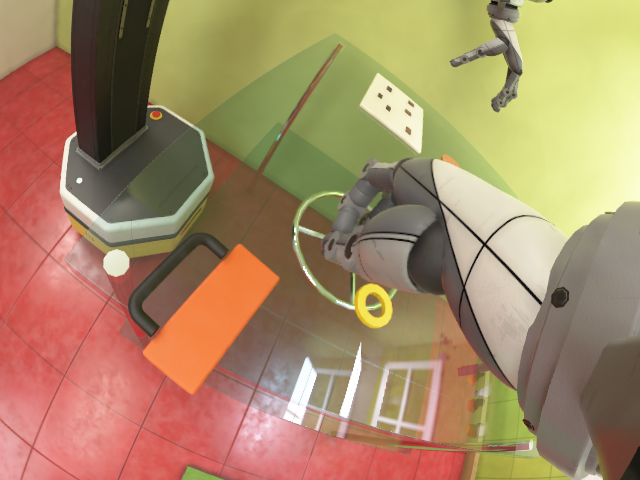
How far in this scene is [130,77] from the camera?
0.587 meters

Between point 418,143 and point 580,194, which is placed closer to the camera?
point 418,143

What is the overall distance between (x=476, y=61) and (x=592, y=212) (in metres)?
0.846

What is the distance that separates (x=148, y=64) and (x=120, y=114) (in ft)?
0.544

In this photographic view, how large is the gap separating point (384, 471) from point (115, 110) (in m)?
1.661

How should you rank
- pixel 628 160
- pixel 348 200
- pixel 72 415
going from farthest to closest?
1. pixel 628 160
2. pixel 72 415
3. pixel 348 200

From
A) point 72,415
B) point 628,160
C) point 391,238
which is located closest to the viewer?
point 391,238

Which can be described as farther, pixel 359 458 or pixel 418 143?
pixel 359 458

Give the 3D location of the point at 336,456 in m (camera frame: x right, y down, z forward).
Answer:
(0.065, 0.853, 0.932)

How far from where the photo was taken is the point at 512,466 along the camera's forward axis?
1.027m

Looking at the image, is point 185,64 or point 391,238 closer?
point 391,238

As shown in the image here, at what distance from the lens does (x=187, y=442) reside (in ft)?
2.365

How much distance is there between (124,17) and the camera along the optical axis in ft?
1.318

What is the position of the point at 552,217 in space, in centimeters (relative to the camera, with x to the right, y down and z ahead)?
(101.7, -9.8, 99.5)

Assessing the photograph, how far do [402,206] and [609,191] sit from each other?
1.374 m

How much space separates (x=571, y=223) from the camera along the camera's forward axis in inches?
38.17

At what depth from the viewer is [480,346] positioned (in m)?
0.060

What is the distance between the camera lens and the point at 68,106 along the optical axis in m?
0.946

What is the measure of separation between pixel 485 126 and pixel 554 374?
3.512 ft

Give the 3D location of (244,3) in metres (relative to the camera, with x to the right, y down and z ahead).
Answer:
(-0.264, -0.828, 0.765)

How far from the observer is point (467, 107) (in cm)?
83.5

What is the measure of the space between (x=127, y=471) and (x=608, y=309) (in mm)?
1104

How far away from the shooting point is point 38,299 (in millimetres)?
643
